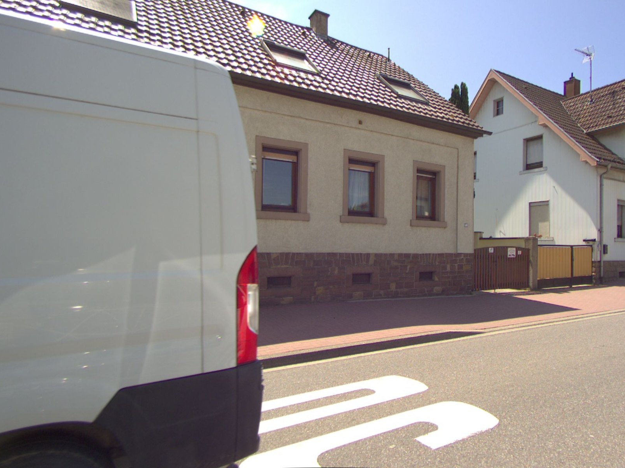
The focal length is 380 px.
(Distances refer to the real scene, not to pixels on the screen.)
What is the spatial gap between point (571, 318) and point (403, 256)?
155 inches

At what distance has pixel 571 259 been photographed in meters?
14.2

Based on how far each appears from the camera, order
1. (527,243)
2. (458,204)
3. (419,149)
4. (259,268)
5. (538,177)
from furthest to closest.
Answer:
(538,177) > (527,243) > (458,204) > (419,149) > (259,268)

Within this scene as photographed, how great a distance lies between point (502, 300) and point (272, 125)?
9.31 metres

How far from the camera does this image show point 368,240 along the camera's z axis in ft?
31.4

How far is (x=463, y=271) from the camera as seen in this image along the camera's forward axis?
1116cm

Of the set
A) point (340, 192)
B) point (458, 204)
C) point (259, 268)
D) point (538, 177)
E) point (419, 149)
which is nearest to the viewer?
point (259, 268)

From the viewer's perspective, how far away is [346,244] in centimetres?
924

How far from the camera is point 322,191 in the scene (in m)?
2.26

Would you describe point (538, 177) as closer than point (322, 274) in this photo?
No

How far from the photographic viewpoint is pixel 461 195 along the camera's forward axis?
36.5 feet

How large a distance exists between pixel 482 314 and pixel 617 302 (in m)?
5.00

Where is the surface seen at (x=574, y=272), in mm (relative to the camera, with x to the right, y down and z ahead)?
(10081, 1443, 14282)

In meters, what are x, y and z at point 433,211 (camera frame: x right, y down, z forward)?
(3.45, -0.63, 10.78)

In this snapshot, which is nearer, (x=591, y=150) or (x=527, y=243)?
(x=527, y=243)

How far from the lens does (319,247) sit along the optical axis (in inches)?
86.8

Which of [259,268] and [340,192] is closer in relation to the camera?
[259,268]

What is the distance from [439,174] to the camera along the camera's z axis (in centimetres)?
1072

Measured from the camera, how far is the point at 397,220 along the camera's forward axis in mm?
9994

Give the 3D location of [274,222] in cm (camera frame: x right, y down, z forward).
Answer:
(-21, -6, 210)

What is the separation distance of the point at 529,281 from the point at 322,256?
12841mm

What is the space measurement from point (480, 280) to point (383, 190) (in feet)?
15.0

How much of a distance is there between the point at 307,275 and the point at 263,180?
0.56 m
